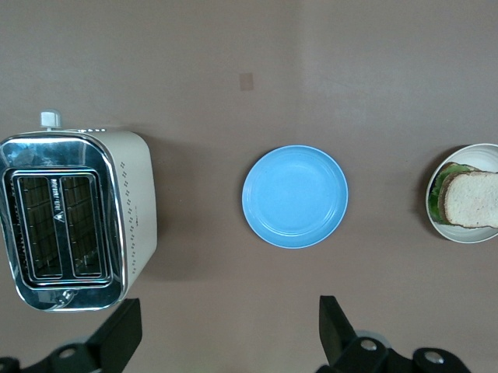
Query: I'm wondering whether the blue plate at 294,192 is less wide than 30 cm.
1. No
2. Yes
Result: 2
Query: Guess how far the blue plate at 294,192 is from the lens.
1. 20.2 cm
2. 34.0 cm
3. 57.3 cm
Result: 3
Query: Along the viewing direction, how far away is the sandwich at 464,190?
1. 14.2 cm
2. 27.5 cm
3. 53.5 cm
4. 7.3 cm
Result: 3
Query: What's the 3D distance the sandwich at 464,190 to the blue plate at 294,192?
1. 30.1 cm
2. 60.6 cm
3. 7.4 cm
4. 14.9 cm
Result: 1
